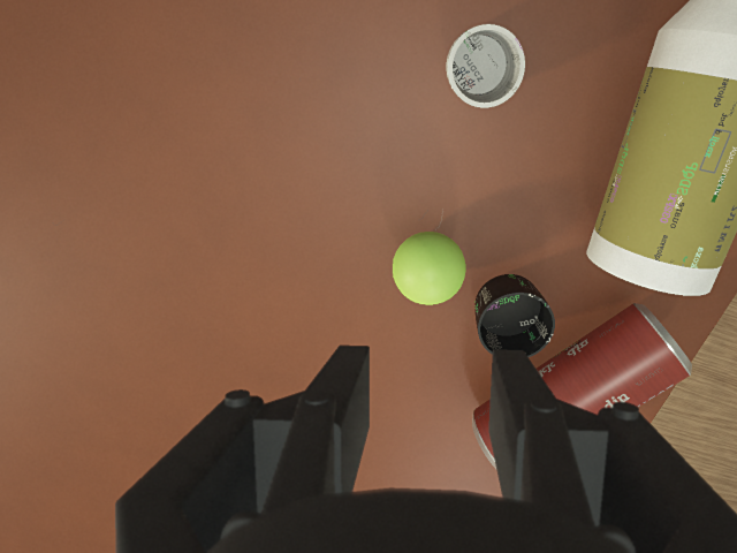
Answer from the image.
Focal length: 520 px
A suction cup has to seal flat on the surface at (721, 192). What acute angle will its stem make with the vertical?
4°
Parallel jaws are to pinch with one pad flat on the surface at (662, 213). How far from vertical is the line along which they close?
33°
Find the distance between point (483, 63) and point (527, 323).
0.160 metres
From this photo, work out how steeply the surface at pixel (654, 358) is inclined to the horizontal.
23°
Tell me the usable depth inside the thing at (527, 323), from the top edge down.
0.025 metres
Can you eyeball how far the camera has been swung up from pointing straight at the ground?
24°
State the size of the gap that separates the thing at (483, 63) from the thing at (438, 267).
0.073 metres
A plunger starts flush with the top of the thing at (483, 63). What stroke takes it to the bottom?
0.028 metres
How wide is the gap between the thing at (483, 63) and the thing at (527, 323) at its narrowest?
0.105 metres
